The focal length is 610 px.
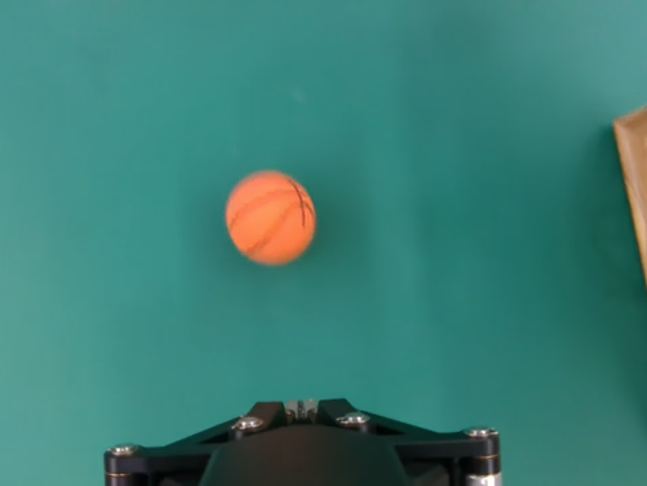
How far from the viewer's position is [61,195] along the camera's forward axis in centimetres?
45.9

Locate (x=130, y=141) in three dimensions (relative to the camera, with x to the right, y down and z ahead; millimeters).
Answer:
(-148, -78, 463)

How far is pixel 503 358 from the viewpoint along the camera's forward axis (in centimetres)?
44.5

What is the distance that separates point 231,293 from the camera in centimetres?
45.1

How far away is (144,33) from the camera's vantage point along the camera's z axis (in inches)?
18.57

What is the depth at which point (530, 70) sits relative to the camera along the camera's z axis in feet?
1.528

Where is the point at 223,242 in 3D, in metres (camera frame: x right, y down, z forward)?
(-0.075, -0.001, 0.455)

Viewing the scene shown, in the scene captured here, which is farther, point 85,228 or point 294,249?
point 85,228

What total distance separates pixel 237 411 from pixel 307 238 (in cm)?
13.9

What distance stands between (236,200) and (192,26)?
0.158 metres

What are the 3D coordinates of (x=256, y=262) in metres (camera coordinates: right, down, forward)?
(-0.050, 0.015, 0.453)

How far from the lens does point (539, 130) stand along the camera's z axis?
18.16 inches

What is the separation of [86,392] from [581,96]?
1.403 ft

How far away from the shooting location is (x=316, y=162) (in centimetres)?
46.0

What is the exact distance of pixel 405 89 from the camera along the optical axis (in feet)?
1.527

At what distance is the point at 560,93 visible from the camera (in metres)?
0.464

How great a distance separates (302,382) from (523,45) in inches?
11.90

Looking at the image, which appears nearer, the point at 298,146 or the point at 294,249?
the point at 294,249

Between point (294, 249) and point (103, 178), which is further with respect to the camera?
point (103, 178)

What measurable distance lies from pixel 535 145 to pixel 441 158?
0.070 meters

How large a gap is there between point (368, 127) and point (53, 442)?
329mm
